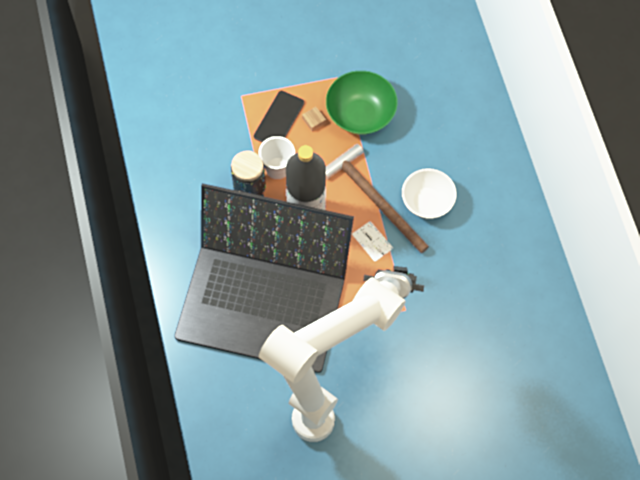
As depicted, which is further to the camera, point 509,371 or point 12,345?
point 12,345

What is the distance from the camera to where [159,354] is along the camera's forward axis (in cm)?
353.9

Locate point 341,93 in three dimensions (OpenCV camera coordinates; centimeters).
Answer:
(5.2, -35.3, 305.8)

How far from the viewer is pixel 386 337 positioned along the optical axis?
283.3 cm

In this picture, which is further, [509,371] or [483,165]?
[483,165]

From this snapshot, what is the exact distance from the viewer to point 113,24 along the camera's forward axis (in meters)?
3.158

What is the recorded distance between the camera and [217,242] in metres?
2.876

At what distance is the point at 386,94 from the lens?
3.046 meters

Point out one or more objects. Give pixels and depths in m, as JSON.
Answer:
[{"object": "bottle", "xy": [306, 179], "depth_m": 2.710}, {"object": "bowl", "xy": [361, 102], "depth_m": 3.067}]

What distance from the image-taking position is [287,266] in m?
2.884

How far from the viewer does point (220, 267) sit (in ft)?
9.466

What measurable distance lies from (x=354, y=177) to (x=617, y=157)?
115.9cm

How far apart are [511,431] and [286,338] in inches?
31.85

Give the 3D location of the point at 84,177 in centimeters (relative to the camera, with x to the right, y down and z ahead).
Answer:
(-51.2, -13.6, 275.9)

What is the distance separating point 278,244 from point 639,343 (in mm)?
813

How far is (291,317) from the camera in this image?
2837 millimetres

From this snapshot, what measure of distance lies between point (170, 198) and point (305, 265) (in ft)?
1.205
